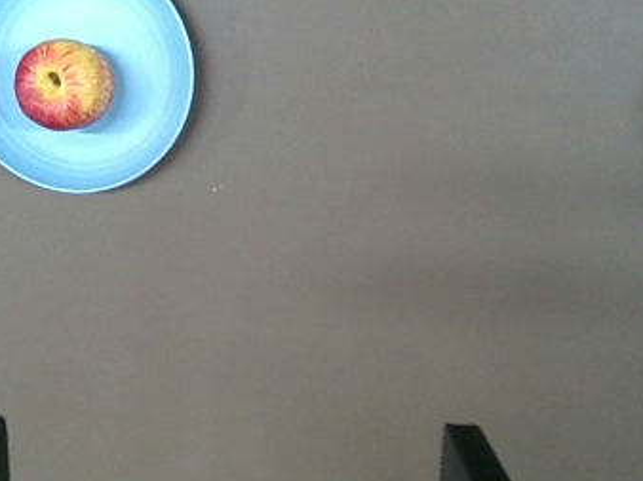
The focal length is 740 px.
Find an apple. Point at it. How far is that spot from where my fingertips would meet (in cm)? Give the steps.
Where the fingertips would meet: at (226, 467), depth ~ 16.4 cm
Apple: at (65, 76), depth ~ 56.5 cm
Ahead = object depth - fingertip depth = 56.5 - 16.4 = 40.1 cm
Right of the fingertips ~ -14.8 cm
Down from the fingertips ~ -14.8 cm
Distance = sqrt(ahead**2 + right**2 + down**2) = sqrt(40.1**2 + (-14.8)**2 + (-14.8)**2) = 45.2 cm
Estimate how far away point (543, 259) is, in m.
0.64
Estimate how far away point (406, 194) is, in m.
0.63
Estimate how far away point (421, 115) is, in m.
0.62
